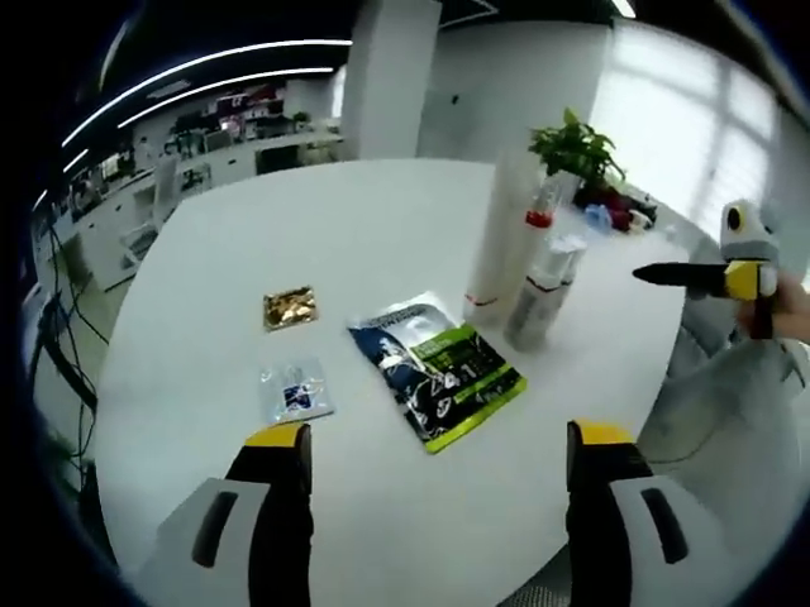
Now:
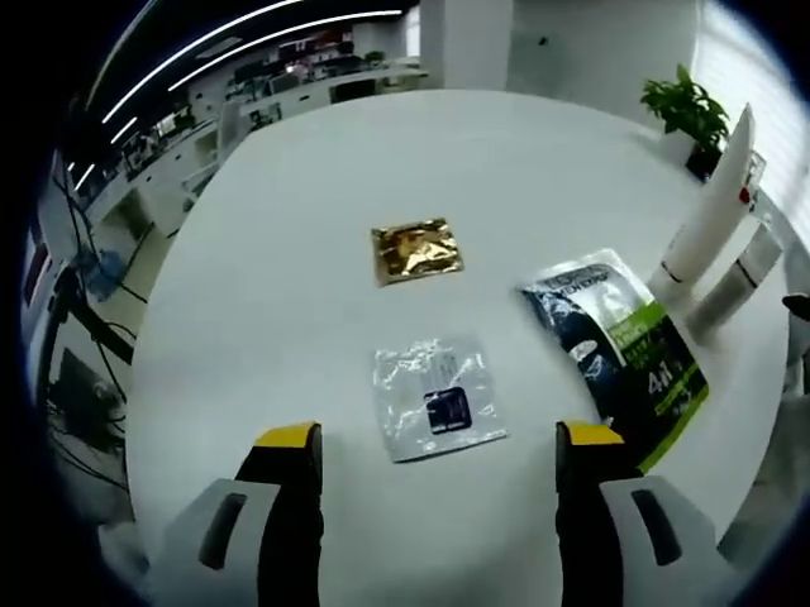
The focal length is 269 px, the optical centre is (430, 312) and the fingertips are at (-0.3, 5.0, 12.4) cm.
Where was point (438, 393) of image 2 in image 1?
[290, 389]
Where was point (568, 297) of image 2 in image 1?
[383, 329]
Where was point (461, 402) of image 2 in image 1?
[304, 394]
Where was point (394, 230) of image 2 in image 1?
[277, 296]
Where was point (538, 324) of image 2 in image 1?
[358, 348]
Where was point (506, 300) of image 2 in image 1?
[340, 335]
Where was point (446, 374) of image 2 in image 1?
[296, 379]
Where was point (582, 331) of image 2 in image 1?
[389, 350]
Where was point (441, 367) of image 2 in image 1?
[293, 374]
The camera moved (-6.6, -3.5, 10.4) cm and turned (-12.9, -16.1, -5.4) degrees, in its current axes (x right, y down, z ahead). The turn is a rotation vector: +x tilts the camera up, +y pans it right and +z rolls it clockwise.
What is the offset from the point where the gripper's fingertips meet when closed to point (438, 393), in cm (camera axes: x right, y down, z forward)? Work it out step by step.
In image 1: (290, 389)
Lens distortion: too large to triangulate
Estimated depth ≈ 13.8 cm
Right of the camera = (x - centre x) * depth / focal length = (438 - 430) * 13.8 / 269 = 0.4 cm
Down from the camera = (y - centre y) * depth / focal length = (393 - 312) * 13.8 / 269 = 4.2 cm
From the fingertips = (right, down, depth) - fingertips = (0.4, 4.2, 13.8) - (-0.3, 5.0, 12.4) = (0.7, -0.8, 1.4) cm
Between the fingers? maybe
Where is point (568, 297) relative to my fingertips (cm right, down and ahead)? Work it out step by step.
In image 1: (383, 329)
Lens distortion: too large to triangulate
Estimated depth ≈ 17.0 cm
Right of the camera ≈ 9.6 cm
Down from the camera ≈ -1.0 cm
From the fingertips = (right, down, depth) - fingertips = (9.6, -1.0, 17.0) - (-0.3, 5.0, 12.4) = (9.9, -6.0, 4.6) cm
Between the fingers? no
